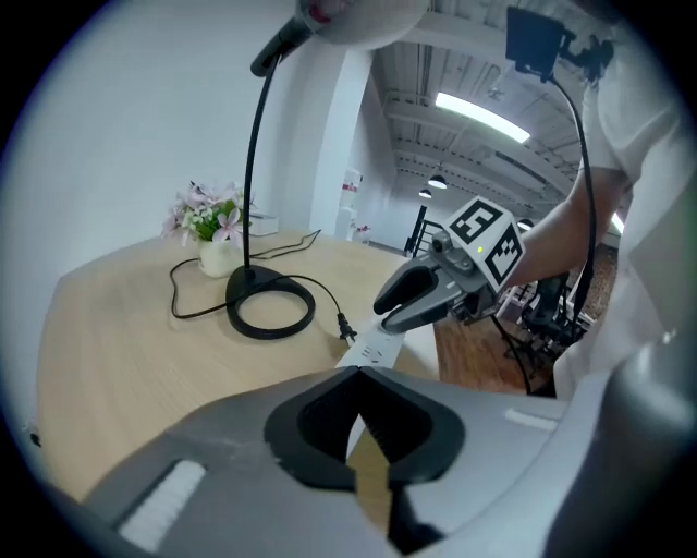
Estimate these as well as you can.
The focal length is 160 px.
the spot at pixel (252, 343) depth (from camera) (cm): 19.5
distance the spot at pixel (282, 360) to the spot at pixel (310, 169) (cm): 113.9
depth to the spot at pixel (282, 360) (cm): 18.9
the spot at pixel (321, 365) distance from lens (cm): 19.6
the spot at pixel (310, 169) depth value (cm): 94.3
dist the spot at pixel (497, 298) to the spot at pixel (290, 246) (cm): 55.7
